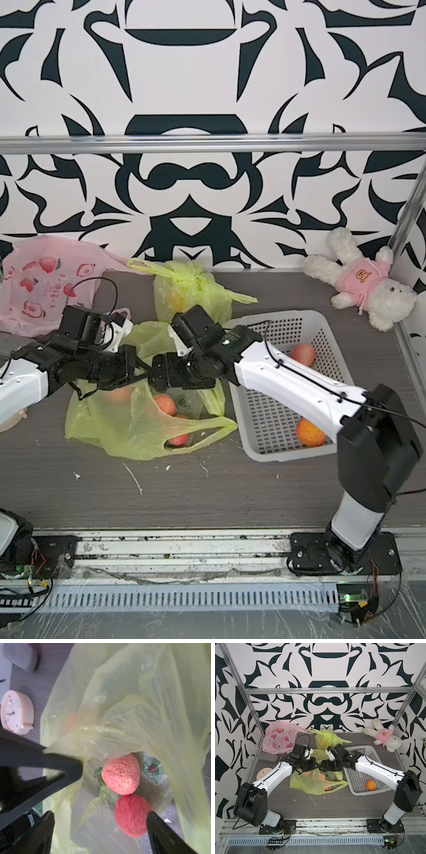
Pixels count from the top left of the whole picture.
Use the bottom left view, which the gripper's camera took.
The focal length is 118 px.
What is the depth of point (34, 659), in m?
0.32
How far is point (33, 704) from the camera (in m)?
0.36
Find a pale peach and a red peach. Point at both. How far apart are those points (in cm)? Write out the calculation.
Pale peach: at (121, 774), depth ≈ 17.2 cm
Red peach: at (131, 814), depth ≈ 16.8 cm
Difference in the image plane ≈ 5.4 cm
Depth difference = 17.2 − 16.8 = 0.4 cm
Straight-line distance = √(difference in the image plane² + depth difference²) = √(5.4² + 0.4²) = 5.4 cm
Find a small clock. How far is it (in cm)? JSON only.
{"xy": [17, 712], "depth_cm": 34.9}
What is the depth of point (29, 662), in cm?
32.3
